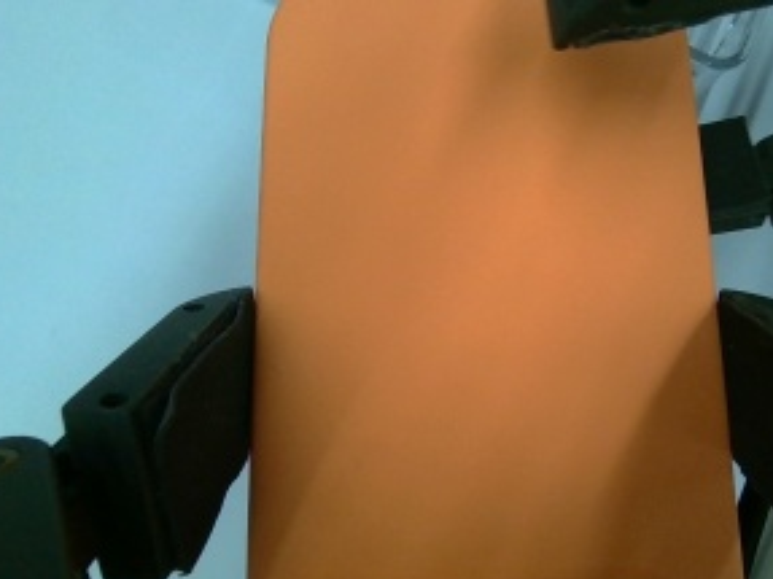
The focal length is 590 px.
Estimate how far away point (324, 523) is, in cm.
8.1
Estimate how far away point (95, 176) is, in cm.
22.7
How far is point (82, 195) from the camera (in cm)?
22.5
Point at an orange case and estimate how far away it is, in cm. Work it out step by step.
Pixel: (491, 480)
Endpoints: (259, 323), (715, 323)
Size in the image = 715 − 259 = 456 px
True size ≈ 6.8 cm
Depth = focal length × true size / size in the image = 590 × 6.8 / 456 = 8.8 cm
